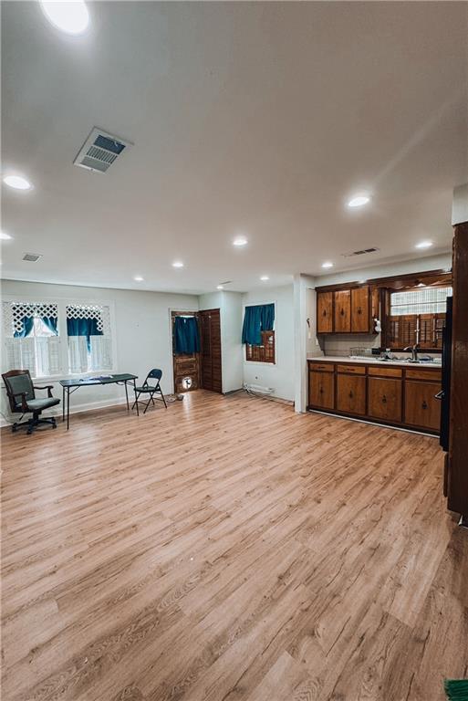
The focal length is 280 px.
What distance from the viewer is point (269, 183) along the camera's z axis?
192 cm

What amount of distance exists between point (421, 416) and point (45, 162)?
4.80 metres

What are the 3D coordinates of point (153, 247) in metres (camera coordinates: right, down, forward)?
(-0.94, -1.20, 3.30)

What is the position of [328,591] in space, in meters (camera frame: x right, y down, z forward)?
(0.55, 1.40, 1.64)

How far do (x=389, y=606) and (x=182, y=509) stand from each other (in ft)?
5.15

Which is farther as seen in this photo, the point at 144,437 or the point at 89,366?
the point at 89,366

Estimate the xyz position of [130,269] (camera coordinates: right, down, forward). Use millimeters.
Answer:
(-1619, -1257, 4398)

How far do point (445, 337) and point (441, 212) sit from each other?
3.86 ft

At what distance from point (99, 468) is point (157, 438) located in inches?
39.0

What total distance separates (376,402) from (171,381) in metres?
4.66

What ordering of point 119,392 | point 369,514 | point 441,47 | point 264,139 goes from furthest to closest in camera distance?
point 119,392, point 369,514, point 264,139, point 441,47

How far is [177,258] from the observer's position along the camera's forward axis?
3.81m

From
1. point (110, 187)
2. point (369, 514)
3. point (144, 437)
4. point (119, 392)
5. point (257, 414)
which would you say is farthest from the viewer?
point (119, 392)

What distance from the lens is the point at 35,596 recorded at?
1.66 metres

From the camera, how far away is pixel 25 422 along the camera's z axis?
4957mm

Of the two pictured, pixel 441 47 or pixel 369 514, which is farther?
pixel 369 514

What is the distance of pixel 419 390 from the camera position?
3920 millimetres

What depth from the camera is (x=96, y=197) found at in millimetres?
2080

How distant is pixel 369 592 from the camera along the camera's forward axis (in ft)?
5.35

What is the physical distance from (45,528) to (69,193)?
2.58 meters

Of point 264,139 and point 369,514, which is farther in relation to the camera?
point 369,514

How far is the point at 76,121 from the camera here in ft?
4.40

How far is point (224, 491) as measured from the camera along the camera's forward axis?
8.88 ft
